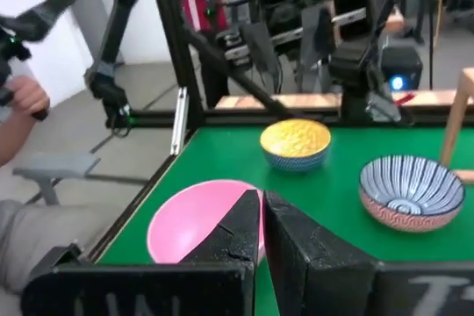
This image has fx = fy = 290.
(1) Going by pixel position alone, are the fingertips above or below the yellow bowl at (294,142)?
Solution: below
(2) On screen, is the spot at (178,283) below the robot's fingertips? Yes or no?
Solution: yes
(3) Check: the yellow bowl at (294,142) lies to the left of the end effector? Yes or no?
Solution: no
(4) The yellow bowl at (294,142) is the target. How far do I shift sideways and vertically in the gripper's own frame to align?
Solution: right by 8.7 cm; down by 9.9 cm
